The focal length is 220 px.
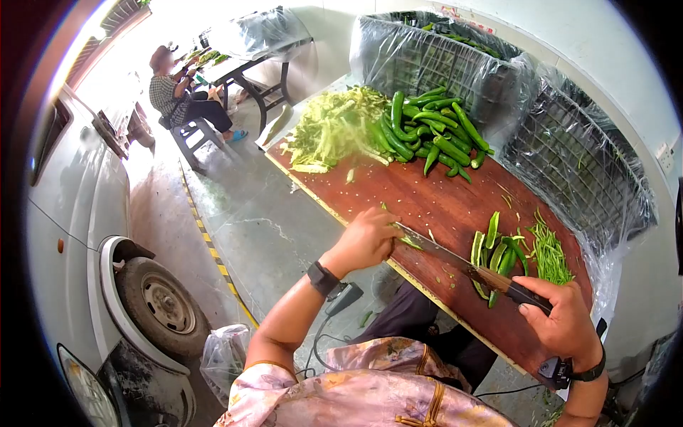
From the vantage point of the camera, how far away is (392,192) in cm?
45.6

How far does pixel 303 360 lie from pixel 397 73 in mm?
1228

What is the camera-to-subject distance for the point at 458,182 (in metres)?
0.467

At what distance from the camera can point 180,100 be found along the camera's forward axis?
97.5 centimetres

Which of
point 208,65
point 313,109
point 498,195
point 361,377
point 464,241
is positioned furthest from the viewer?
point 208,65

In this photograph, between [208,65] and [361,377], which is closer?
[361,377]

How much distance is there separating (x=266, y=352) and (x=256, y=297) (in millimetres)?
881

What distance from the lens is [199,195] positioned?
132.1 cm

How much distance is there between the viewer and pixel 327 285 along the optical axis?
339 mm

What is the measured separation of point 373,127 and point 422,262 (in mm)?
340

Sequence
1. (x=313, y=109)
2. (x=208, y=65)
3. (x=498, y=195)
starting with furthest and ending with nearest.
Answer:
1. (x=208, y=65)
2. (x=313, y=109)
3. (x=498, y=195)

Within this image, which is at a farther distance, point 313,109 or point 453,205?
point 313,109

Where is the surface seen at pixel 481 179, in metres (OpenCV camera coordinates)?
(0.298, -0.115, 0.472)

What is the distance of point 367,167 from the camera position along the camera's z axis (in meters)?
0.481

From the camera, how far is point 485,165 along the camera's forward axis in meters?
0.493

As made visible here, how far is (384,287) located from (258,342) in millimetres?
861

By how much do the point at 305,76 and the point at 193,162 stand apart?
1215mm

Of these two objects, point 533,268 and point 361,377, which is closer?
point 361,377

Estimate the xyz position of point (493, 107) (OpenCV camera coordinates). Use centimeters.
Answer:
(31.8, -28.5, 39.6)

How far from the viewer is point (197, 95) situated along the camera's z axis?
1291mm

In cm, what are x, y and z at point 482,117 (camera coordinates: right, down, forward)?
(30.6, -27.3, 43.9)

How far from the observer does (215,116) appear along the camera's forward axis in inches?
58.58

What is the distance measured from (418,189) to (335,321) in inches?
32.96
